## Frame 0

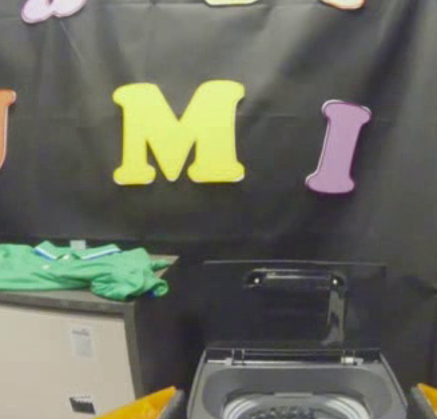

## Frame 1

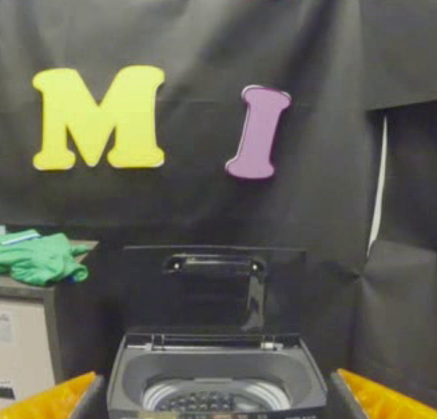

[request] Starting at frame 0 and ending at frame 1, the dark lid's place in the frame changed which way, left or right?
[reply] left
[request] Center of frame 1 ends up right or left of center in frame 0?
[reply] right
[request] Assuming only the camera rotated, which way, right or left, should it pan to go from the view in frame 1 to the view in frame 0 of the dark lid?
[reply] left
